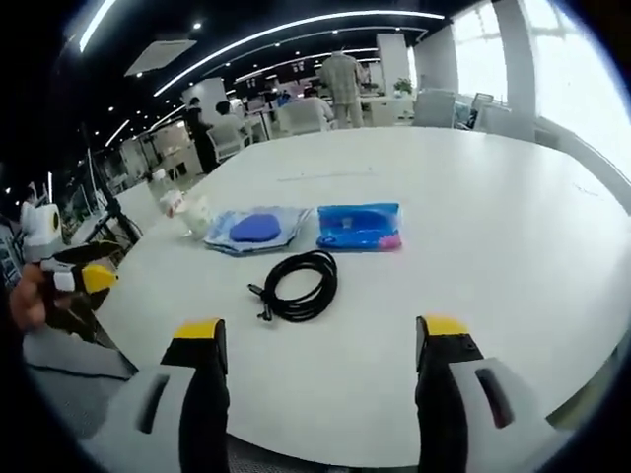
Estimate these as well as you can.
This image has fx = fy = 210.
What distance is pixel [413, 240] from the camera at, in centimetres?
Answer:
approximately 30.0 cm
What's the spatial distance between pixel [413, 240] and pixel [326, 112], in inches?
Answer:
approximately 92.4 in
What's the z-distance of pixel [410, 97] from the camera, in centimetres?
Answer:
approximately 240.7 cm
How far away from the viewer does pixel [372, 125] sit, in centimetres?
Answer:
approximately 261.8 cm
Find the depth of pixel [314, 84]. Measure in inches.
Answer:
approximately 91.2 in
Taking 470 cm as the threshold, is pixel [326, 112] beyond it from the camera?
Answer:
no
